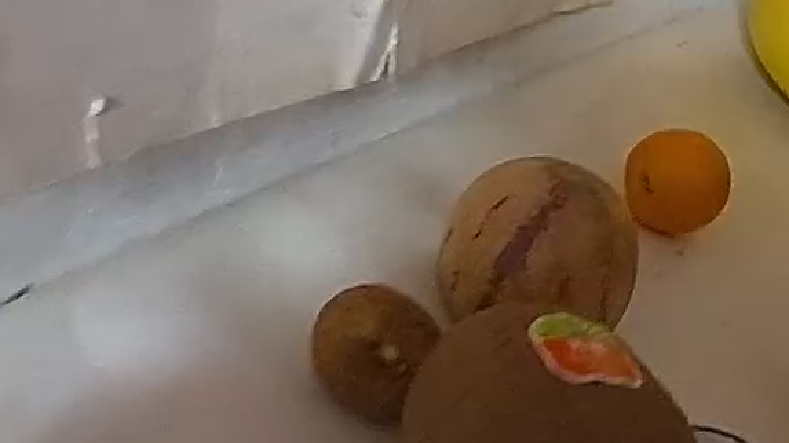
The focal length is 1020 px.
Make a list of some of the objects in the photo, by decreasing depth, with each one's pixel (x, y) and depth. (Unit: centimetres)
1. small orange fruit: [676, 182]; 30.2 cm
2. small brown round fruit: [548, 233]; 22.6 cm
3. small brown round fruit: [369, 343]; 19.9 cm

